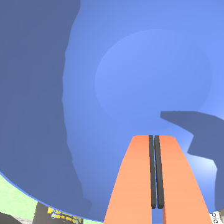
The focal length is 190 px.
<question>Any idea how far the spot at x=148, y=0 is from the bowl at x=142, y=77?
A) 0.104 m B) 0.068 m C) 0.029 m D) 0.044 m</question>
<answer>D</answer>
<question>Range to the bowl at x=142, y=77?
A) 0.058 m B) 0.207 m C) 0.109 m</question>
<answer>C</answer>
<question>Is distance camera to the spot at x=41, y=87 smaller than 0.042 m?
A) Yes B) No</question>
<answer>B</answer>
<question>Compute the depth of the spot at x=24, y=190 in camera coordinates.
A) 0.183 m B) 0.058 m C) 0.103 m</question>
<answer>C</answer>
